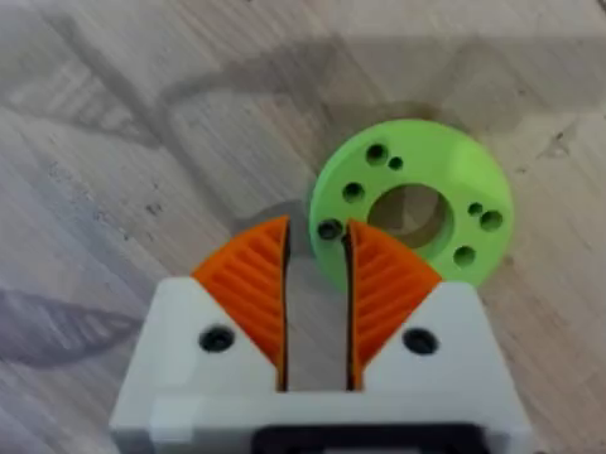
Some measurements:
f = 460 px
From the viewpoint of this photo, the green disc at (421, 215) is 8.3 in away.
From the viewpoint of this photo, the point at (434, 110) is 8.1 in away.
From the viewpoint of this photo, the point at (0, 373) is 10.0 in away.
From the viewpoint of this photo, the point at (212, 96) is 8.2 in away.
